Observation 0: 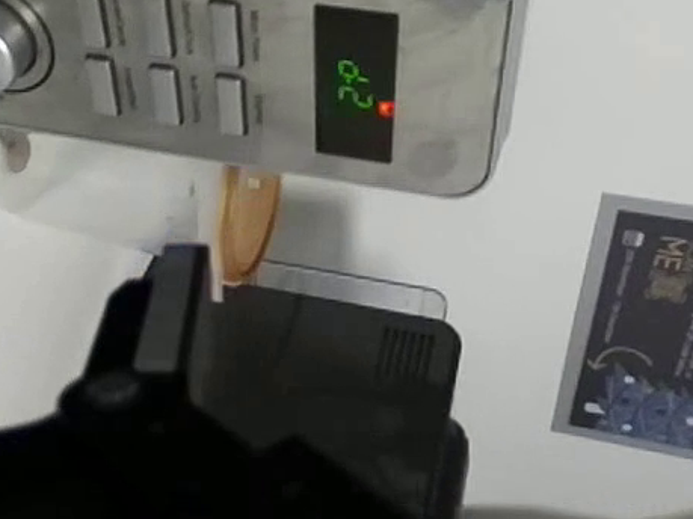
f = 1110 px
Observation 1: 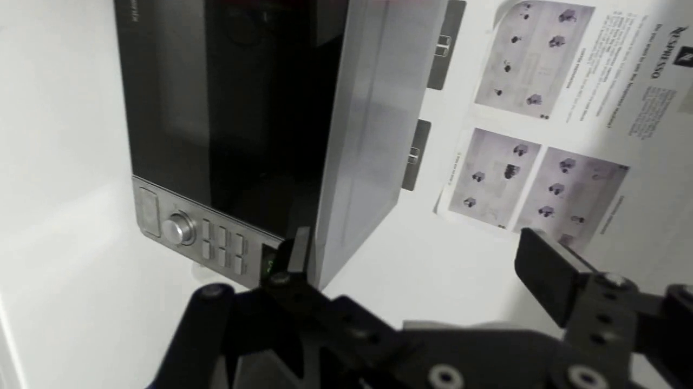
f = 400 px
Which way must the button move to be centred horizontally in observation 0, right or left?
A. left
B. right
B
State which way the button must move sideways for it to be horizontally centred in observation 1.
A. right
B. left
A
